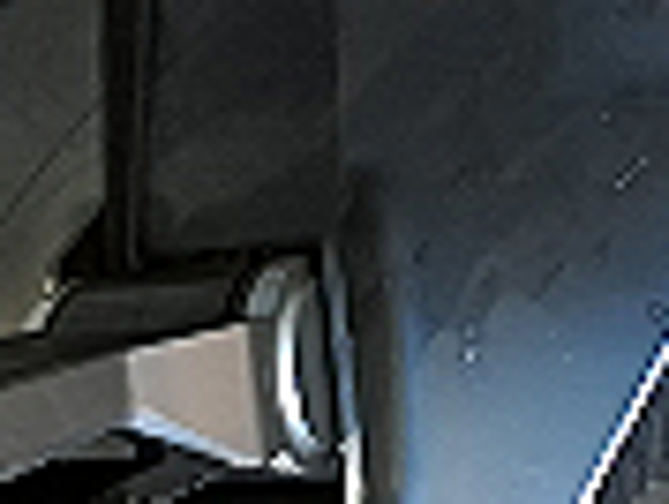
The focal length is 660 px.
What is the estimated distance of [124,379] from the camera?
0.28m

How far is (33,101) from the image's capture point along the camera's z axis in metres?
0.55

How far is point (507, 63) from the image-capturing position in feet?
1.31

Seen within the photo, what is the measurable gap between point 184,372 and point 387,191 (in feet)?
0.60

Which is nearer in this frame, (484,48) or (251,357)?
(251,357)

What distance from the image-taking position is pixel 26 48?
55.2 cm

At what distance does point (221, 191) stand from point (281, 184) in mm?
50

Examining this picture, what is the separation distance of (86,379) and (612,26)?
0.34m

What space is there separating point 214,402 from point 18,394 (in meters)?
0.10

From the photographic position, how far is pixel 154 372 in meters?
0.29

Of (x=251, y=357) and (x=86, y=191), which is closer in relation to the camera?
(x=251, y=357)

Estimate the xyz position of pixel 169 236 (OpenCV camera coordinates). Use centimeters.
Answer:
(-12.4, -1.1, 51.7)

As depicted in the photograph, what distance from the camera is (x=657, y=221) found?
360 mm

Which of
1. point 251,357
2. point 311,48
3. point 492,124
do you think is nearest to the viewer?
point 251,357

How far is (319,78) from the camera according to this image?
48.7 centimetres

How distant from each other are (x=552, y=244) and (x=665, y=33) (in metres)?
0.14

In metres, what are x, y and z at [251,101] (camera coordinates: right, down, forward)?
(-0.061, -0.114, 0.508)

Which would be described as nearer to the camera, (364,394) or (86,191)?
(364,394)

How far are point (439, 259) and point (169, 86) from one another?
0.900 feet

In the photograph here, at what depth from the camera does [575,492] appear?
1.208 ft

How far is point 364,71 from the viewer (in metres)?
0.44

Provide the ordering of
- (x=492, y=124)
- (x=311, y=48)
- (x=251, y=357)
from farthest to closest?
(x=311, y=48), (x=492, y=124), (x=251, y=357)

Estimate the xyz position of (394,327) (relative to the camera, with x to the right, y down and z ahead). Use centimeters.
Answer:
(3.9, 4.8, 41.6)
